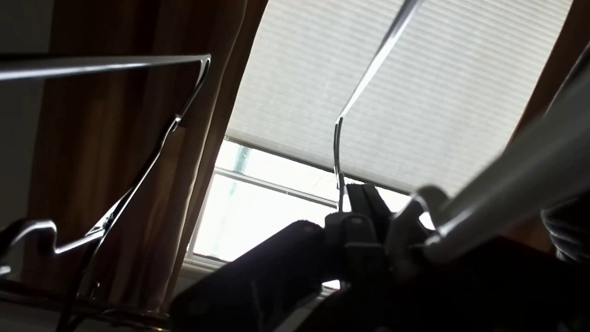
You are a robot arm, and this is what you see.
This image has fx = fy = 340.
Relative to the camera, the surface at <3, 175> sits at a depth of 99.2 centimeters.
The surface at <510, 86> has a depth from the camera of 112.5 centimeters.
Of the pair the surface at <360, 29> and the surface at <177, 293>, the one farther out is the surface at <177, 293>.
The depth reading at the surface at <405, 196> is 120.8 centimeters.
